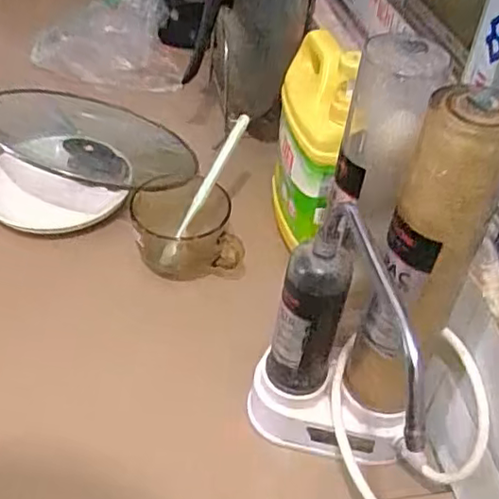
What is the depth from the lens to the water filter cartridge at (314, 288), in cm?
46.2
